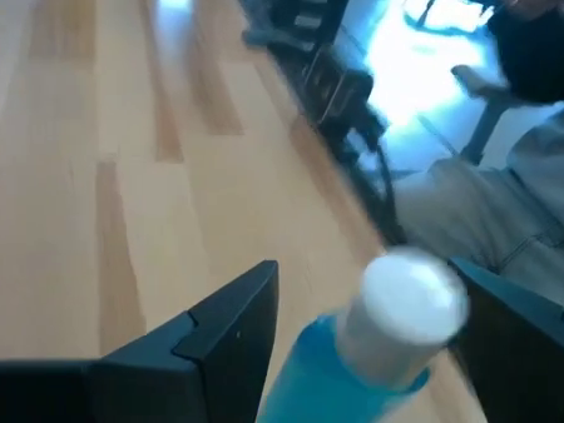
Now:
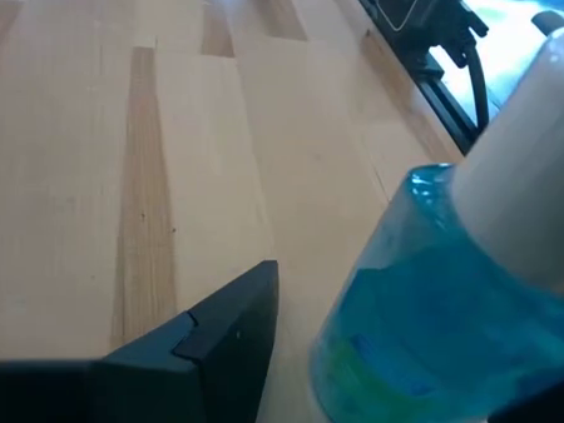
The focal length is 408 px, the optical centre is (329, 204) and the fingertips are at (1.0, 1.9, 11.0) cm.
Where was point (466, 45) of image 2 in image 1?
[373, 137]
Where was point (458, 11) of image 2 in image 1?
[364, 111]
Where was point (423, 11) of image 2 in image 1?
[338, 108]
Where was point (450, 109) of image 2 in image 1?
[364, 186]
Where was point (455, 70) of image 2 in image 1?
[368, 153]
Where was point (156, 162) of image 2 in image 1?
[125, 270]
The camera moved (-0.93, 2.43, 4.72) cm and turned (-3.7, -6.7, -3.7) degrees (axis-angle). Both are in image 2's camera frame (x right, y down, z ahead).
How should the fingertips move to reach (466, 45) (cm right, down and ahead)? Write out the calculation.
Same point in image 1: (373, 137)
Lens distortion: small
With the camera's turn undone = (373, 137) rotated by (3.7, 6.7, 3.7) degrees = (428, 113)
Parallax in y = 113 - 45 = 68 px
Pixels from centre = 113 - 204 = -91 px
Depth = (focal length * move down - pixels from centre * move ahead) / parallax = (408 * 2.43 - (-91) * 4.72) / 68 = (991.44 - (-429.52)) / 68 = 1420.96 / 68 = 20.9 cm
Right of the camera = (x - centre x) * depth / focal length = (466 - 329) * 20.9 / 408 = 7.0 cm
Down from the camera = (y - centre y) * depth / focal length = (45 - 204) * 20.9 / 408 = -8.1 cm
From the fingertips = (right, down, depth) - fingertips = (7.0, -8.1, 20.9) - (1.0, 1.9, 11.0) = (6.0, -10.0, 9.9) cm
If I closed now, would that point be between the fingertips? no
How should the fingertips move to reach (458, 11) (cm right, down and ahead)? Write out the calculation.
Same point in image 1: (364, 111)
Lens distortion: small
With the camera's turn undone = (364, 111) rotated by (3.7, 6.7, 3.7) degrees = (421, 85)
Parallax in y = 85 - 11 = 74 px
Pixels from centre = 85 - 204 = -119 px
Depth = (focal length * move down - pixels from centre * move ahead) / parallax = (408 * 2.43 - (-119) * 4.72) / 74 = (991.44 - (-561.68)) / 74 = 1553.12 / 74 = 21.0 cm
Right of the camera = (x - centre x) * depth / focal length = (458 - 329) * 21.0 / 408 = 6.6 cm
Down from the camera = (y - centre y) * depth / focal length = (11 - 204) * 21.0 / 408 = -9.9 cm
From the fingertips = (right, down, depth) - fingertips = (6.6, -9.9, 21.0) - (1.0, 1.9, 11.0) = (5.6, -11.8, 10.0) cm
If I closed now, would that point be between the fingertips? no
